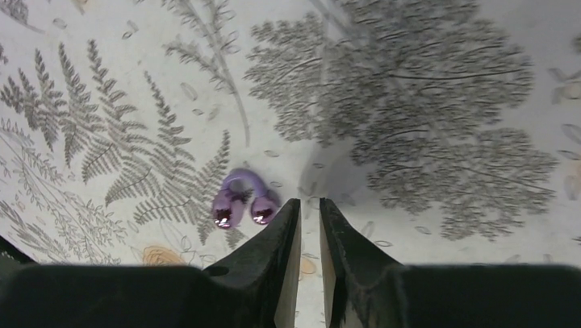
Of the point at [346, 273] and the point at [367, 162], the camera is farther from the point at [367, 162].
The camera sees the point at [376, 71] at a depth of 12 centimeters.
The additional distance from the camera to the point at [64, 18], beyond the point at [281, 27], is 4 centimeters.
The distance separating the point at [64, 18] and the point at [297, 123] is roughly 11 centimeters.
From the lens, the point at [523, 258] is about 13 centimeters away.
